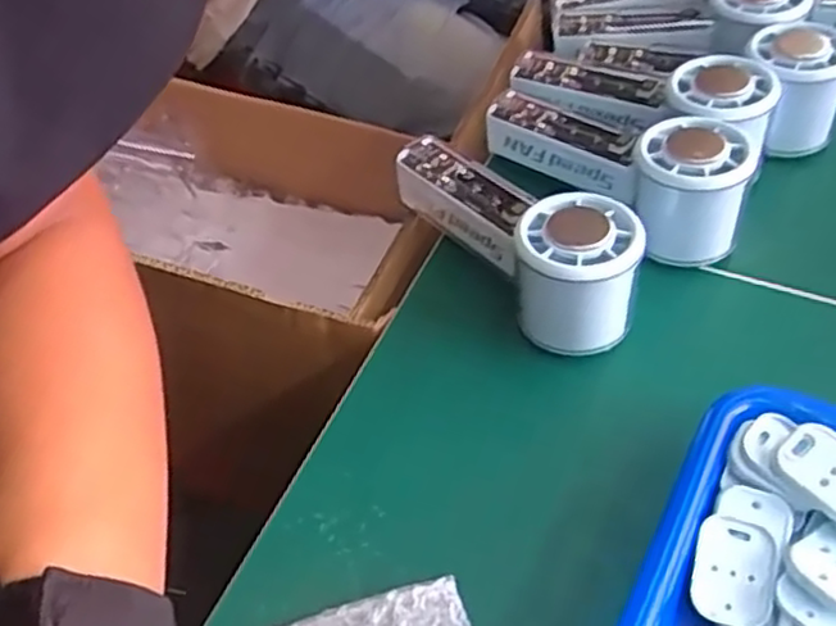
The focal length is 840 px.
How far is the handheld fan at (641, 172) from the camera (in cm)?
45.8
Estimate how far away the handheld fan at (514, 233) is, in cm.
42.7
